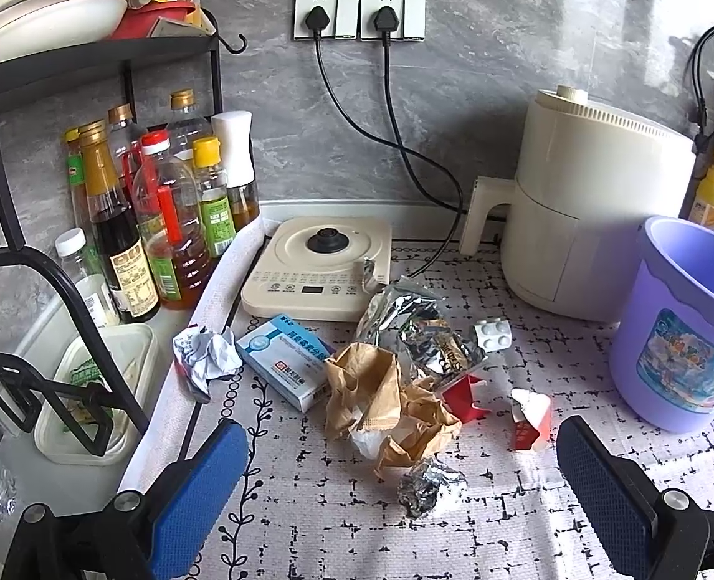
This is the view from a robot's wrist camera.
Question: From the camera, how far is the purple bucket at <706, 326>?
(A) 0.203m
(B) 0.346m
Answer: (A) 0.203m

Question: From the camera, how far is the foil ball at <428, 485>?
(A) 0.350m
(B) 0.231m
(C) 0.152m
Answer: (B) 0.231m

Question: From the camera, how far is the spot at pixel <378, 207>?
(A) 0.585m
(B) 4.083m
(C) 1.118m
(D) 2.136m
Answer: (A) 0.585m

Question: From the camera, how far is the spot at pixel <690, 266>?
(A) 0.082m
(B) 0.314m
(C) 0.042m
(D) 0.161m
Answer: (B) 0.314m

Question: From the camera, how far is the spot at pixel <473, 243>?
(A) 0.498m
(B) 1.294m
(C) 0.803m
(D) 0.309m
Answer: (A) 0.498m

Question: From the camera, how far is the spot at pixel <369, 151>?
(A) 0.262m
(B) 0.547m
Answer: (B) 0.547m

